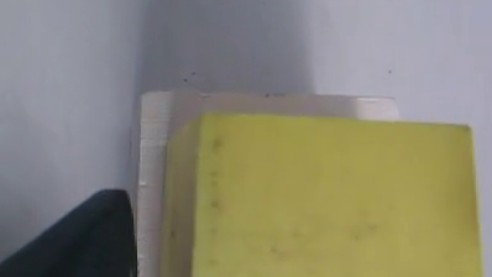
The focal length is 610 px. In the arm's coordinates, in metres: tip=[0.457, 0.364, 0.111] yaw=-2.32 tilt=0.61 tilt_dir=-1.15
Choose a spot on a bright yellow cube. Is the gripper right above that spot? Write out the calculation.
Bright yellow cube: pixel (322, 247)
Where the gripper would land: (321, 232)
Error right in the image ≈ 0.000 m
Error up in the image ≈ -0.003 m
Image right, in the arm's axes = (cos(yaw), sin(yaw)) = (cos(-2.32), sin(-2.32)) = (-0.681, -0.732)
Image up, in the arm's axes = (-sin(yaw), cos(yaw)) = (0.732, -0.681)
Move = error right × image right + error up × image up = 0.000 × (-0.681, -0.732) + (-0.003) × (0.732, -0.681) = (-0.002, 0.002) m
New position = tip + move = (0.457, 0.364) + (-0.002, 0.002) = (0.455, 0.366) m
Length of the move = √((-0.002)² + 0.002²) = 0.003 m
Lined up (within 0.02 m)? 0.003 < 0.02, so yes
